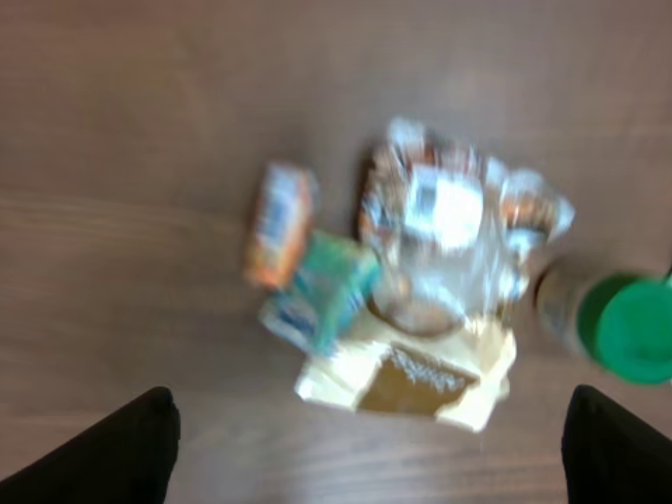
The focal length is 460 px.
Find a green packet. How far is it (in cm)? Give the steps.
Location: (310, 312)
Edges: (290, 340), (356, 243)
Size in pixels = sqrt((356 - 290)^2 + (340 - 243)^2) = 117 px
Real size ≈ 7.6 cm
Depth = focal length * real size / size in pixels = 460 * 7.6 / 117 = 29.9 cm
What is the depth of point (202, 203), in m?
0.33
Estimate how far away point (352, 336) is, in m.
0.30
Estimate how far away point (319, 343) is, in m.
0.28
